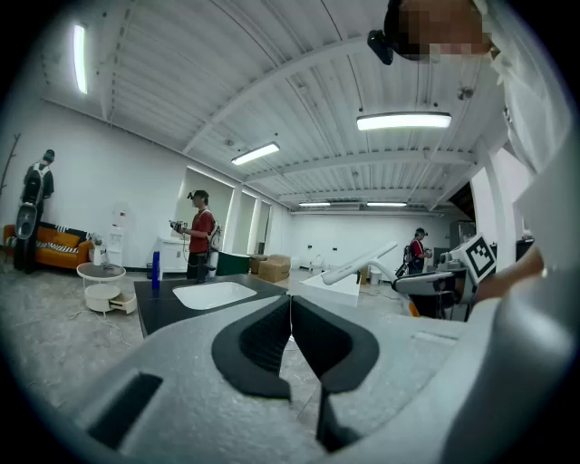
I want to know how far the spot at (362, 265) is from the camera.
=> 24 centimeters
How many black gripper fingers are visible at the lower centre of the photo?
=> Two gripper fingers.
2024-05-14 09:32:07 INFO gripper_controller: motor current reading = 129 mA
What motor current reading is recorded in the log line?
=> The recorded motor current reading is 129 mA.
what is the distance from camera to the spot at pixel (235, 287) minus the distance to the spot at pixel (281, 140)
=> -143 centimeters
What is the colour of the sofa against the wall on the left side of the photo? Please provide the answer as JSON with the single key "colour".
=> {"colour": "orange"}
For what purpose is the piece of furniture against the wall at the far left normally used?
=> It is normally used for sitting or lounging.
